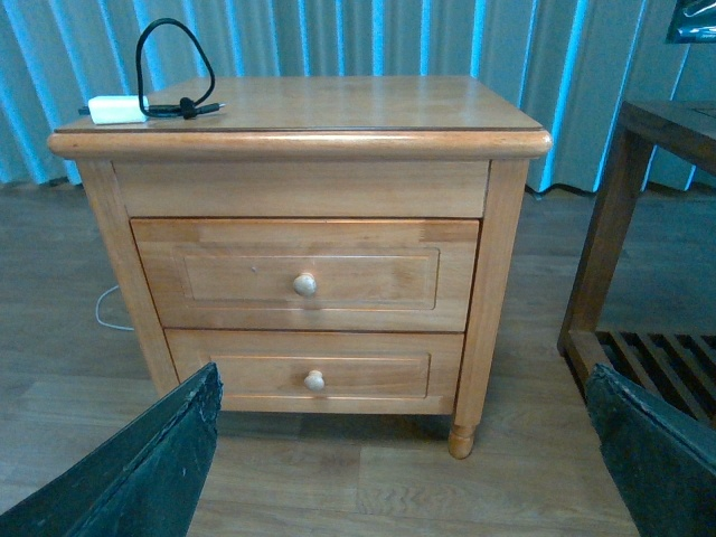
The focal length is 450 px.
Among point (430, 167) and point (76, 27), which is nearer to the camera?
point (430, 167)

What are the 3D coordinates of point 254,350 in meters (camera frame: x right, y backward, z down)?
(-0.132, -0.562, 0.097)

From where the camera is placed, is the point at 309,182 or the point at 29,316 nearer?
the point at 309,182

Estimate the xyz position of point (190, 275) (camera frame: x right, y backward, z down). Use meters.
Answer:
(-0.191, -0.505, 0.002)

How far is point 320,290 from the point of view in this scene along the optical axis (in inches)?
19.98

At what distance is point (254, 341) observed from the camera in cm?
55.4

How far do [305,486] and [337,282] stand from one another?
333 millimetres

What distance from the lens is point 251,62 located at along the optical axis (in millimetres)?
1427

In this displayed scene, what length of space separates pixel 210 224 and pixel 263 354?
0.607 feet

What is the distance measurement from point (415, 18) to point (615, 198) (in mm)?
981

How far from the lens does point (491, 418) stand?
0.739 metres

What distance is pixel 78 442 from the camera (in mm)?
712

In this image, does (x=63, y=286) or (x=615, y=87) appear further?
(x=615, y=87)

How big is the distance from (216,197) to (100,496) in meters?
0.423

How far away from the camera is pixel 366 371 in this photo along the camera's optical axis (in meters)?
0.576

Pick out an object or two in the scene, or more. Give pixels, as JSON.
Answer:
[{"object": "slatted shelf", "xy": [633, 373]}]

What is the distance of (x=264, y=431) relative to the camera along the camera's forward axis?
724 mm

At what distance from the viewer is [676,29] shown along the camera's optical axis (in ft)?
1.350
